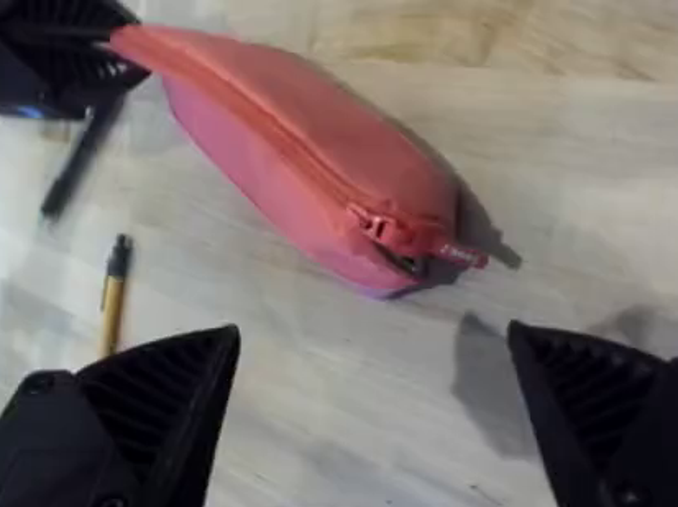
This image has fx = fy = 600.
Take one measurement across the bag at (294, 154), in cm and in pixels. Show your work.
Real size ≈ 7.8 cm
Edges: (253, 201), (348, 94)
Size in pixels = √((348 − 253)² + (201 − 94)²) = 143 px
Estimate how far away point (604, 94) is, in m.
0.29
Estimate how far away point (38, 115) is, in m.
0.35
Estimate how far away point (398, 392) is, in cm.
34.5
